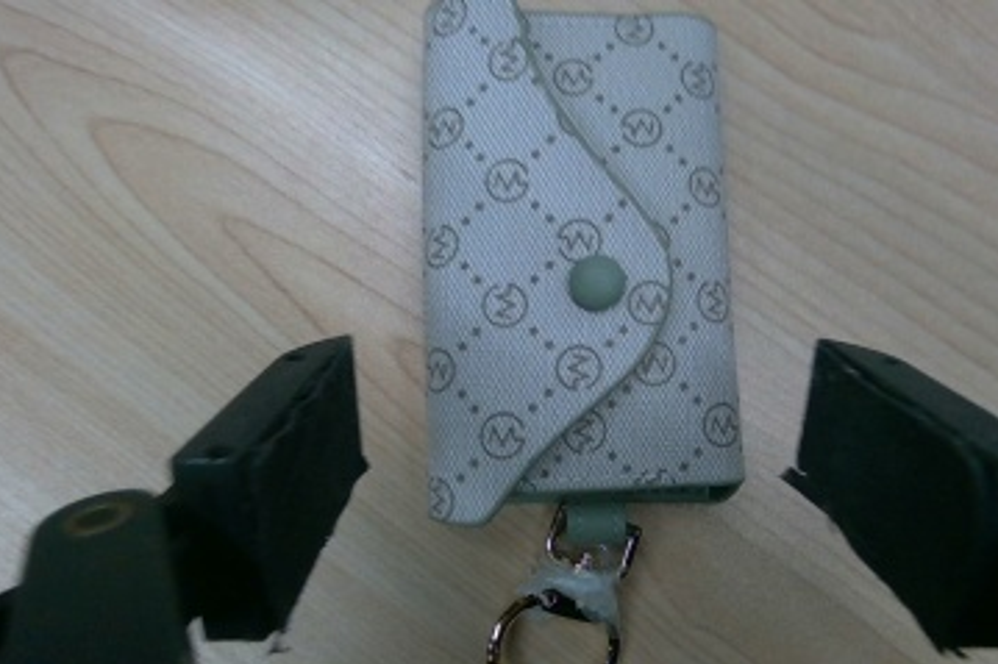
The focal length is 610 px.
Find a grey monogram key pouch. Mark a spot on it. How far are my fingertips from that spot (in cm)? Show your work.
Where the fingertips would meet: pixel (574, 379), depth ≈ 11.2 cm
Grey monogram key pouch: pixel (582, 368), depth ≈ 11.2 cm
Ahead = object depth − fingertip depth = 11.2 − 11.2 = 0.0 cm
Right of the fingertips ≈ 0.1 cm
Down from the fingertips ≈ -0.2 cm
Distance = √(ahead² + right² + down²) = √(0.0² + 0.1² + (-0.2)²) = 0.2 cm
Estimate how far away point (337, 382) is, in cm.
8.6
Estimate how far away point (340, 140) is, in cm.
14.2
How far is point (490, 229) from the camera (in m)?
0.116
